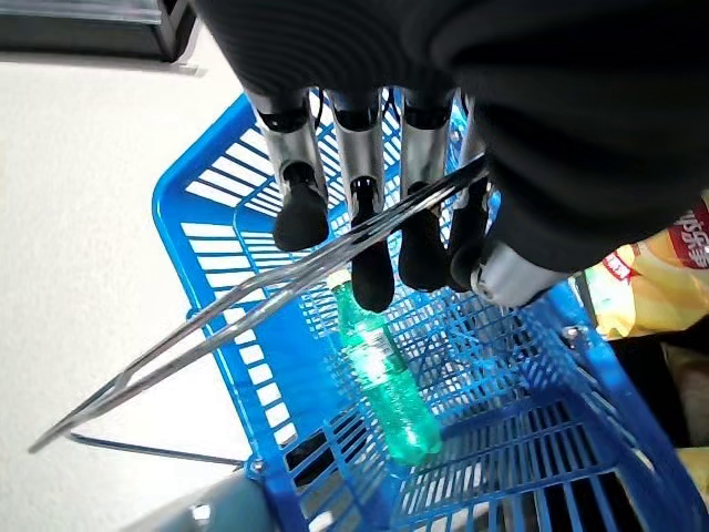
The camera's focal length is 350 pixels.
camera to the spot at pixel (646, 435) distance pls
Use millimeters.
178 millimeters
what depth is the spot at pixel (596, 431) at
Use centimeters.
27.3 centimeters
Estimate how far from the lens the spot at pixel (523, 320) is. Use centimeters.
37.4 centimeters
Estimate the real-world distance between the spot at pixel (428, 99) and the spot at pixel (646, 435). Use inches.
7.8 inches
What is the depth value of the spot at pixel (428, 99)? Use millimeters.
108 millimeters
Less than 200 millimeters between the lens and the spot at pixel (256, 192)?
no
